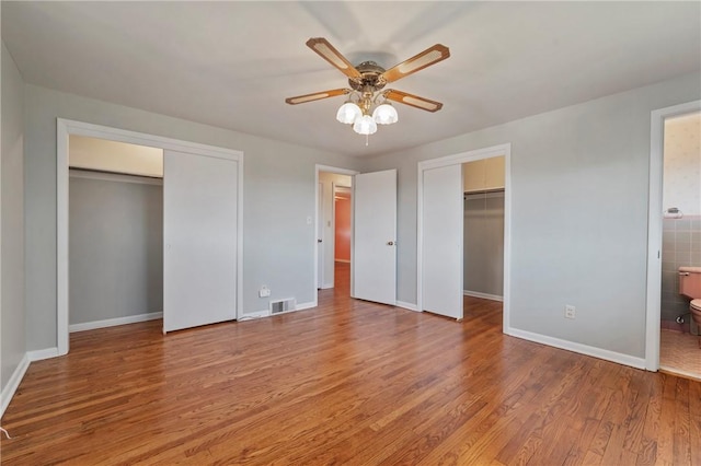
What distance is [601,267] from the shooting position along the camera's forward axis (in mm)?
2795

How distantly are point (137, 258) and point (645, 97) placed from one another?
531 cm

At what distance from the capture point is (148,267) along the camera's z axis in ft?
12.6

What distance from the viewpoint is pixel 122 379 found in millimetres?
2316

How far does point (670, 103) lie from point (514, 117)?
115 cm

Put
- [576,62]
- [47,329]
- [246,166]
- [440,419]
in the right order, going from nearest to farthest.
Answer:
[440,419]
[576,62]
[47,329]
[246,166]

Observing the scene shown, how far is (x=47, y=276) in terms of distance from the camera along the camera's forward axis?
2.72m

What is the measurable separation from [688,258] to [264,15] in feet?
15.6

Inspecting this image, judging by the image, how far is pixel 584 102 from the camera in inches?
112

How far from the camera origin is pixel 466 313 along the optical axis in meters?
4.22

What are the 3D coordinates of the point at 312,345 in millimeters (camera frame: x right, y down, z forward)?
(-369, 1097, 3057)

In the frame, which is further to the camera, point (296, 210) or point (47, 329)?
point (296, 210)

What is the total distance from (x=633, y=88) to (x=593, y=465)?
9.19 feet

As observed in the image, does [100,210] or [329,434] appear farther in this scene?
[100,210]

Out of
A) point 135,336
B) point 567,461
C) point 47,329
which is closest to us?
point 567,461

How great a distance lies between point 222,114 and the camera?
10.6ft

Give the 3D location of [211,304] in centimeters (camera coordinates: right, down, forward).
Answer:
(-162, 84, 365)

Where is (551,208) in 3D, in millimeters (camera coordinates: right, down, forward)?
(2000, -245, 3113)

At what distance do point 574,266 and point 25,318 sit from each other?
4.83m

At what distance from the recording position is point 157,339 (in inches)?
124

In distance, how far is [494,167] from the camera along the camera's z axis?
4723mm

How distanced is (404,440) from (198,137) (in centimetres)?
352

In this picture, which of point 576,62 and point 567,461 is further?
point 576,62
